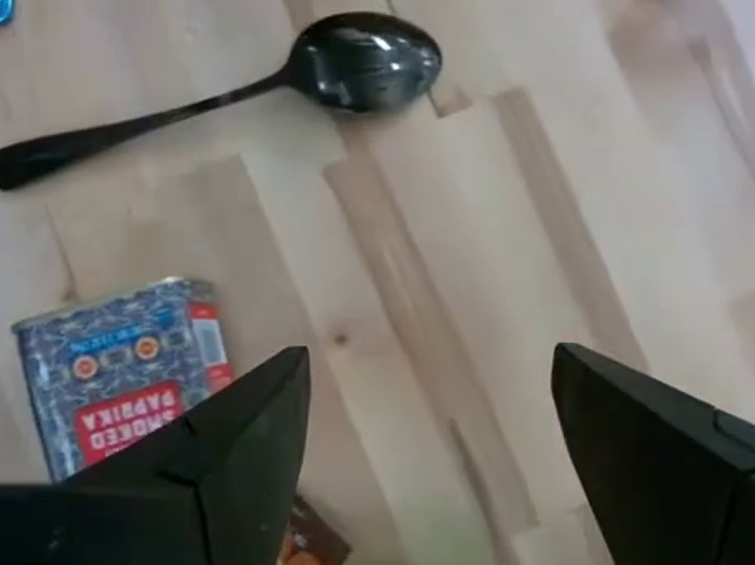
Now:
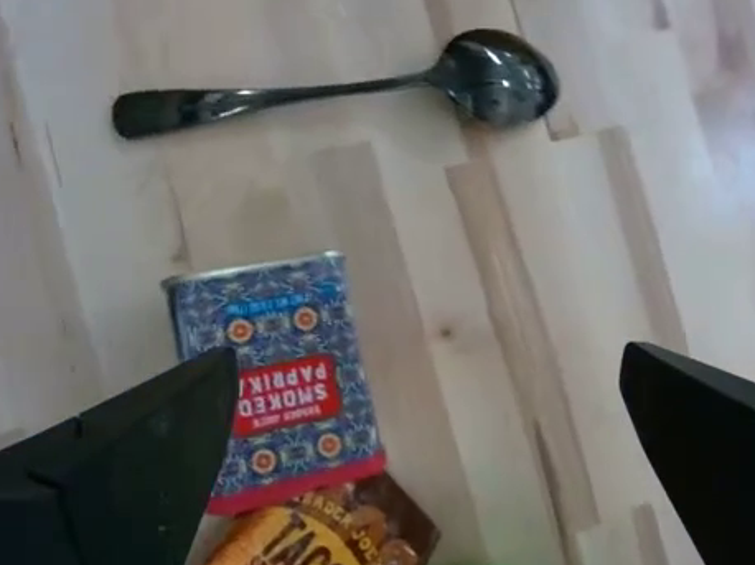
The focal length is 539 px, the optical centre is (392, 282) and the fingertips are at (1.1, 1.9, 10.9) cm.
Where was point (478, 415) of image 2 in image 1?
[386, 421]
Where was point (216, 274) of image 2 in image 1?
[57, 315]
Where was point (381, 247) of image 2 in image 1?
[262, 258]
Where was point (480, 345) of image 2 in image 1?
[380, 347]
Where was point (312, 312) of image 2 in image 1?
[152, 340]
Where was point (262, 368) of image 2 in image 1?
[110, 400]
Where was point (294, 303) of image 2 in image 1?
[133, 334]
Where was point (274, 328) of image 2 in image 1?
[117, 361]
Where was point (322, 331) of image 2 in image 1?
[164, 359]
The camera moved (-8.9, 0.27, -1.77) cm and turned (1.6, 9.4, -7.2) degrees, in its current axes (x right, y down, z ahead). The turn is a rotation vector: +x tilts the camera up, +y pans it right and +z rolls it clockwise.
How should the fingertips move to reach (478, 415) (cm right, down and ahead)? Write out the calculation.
In image 1: (386, 421)
Lens distortion: small
Corrected for the turn = (386, 421) rotated by (-1.6, -9.4, 7.2) degrees = (277, 432)
Parallax in x = 277 - 478 = -201 px
Pixels from centre = 277 - 392 = -115 px
Depth = (focal length * move right - pixels from centre * move ahead) / parallax = (539 * (-8.9) - (-115) * (-1.77)) / (-201) = (-4797.1 - 203.55) / (-201) = -5000.65 / (-201) = 24.9 cm
Right of the camera = (x - centre x) * depth / focal length = (478 - 392) * 24.9 / 539 = 4.0 cm
Down from the camera = (y - centre y) * depth / focal length = (415 - 282) * 24.9 / 539 = 6.1 cm
Offset = (right, down, depth) - fingertips = (4.0, 6.1, 24.9) - (1.1, 1.9, 10.9) = (2.9, 4.2, 14.0) cm
If I closed now, would that point be between the fingertips? no
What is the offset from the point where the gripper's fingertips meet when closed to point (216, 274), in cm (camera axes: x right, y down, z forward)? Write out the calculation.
In image 1: (57, 315)
Lens distortion: small
Corrected for the turn = (57, 315) rotated by (-1.6, -9.4, 7.2) degrees = (-84, 282)
Parallax in x = -84 - 216 = -300 px
Pixels from centre = -84 - 392 = -476 px
Depth = (focal length * move right - pixels from centre * move ahead) / parallax = (539 * (-8.9) - (-476) * (-1.77)) / (-300) = (-4797.1 - 842.52) / (-300) = -5639.62 / (-300) = 18.8 cm
Right of the camera = (x - centre x) * depth / focal length = (216 - 392) * 18.8 / 539 = -6.1 cm
Down from the camera = (y - centre y) * depth / focal length = (274 - 282) * 18.8 / 539 = -0.3 cm
Offset = (right, down, depth) - fingertips = (-6.1, -0.3, 18.8) - (1.1, 1.9, 10.9) = (-7.2, -2.2, 7.9) cm
If I closed now, would that point be between the fingertips? no
